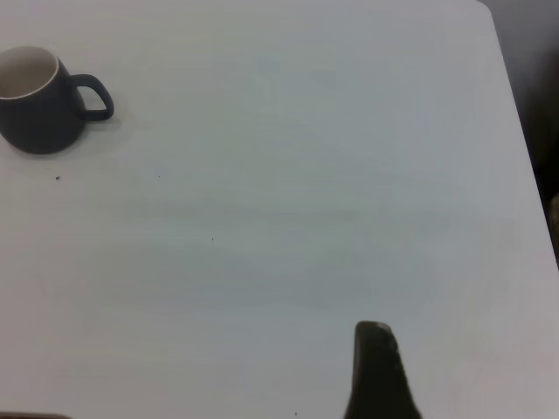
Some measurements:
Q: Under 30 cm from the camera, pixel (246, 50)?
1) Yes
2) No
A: 2
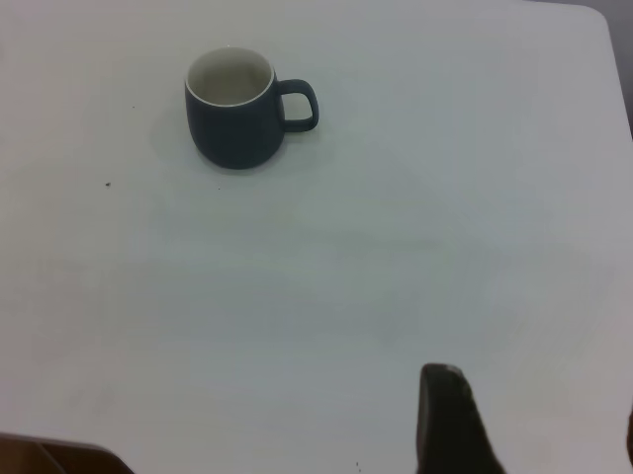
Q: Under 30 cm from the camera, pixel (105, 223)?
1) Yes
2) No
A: 2
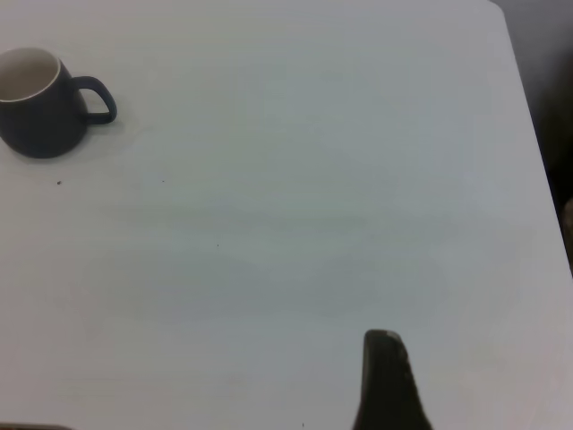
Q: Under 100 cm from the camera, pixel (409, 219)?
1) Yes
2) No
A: 1
